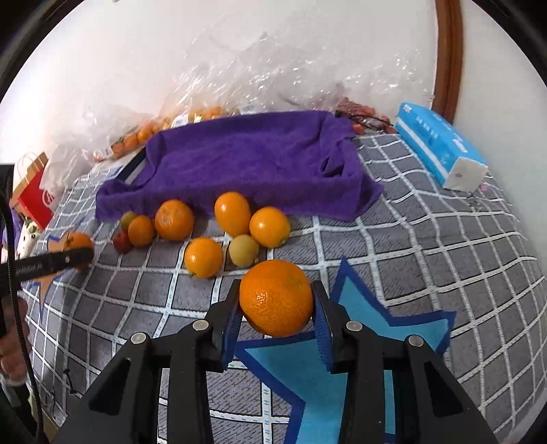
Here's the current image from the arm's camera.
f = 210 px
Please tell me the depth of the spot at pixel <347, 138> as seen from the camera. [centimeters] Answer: Approximately 23.7 centimeters.
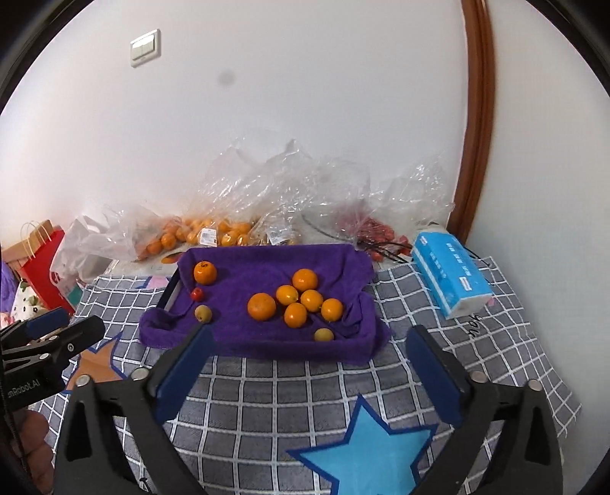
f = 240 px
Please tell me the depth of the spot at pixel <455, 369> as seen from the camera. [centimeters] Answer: Approximately 6.9 centimeters.
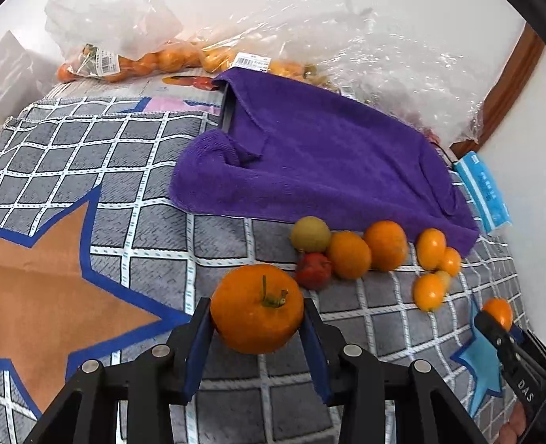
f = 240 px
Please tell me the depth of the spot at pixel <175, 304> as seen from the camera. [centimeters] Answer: Approximately 12.3 centimeters.
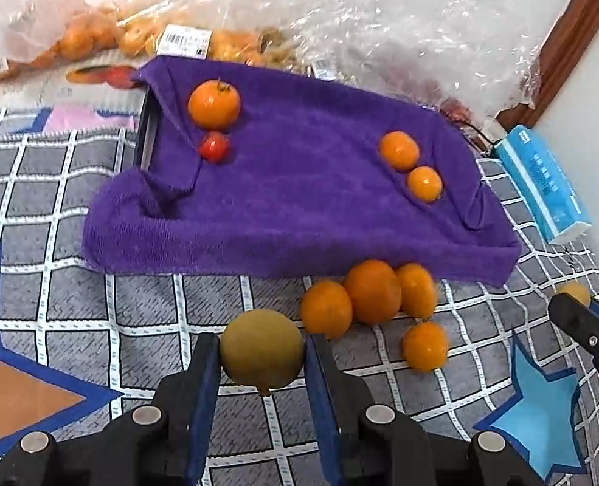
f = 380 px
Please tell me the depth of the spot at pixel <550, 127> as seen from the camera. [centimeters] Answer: Approximately 60.4 centimeters.
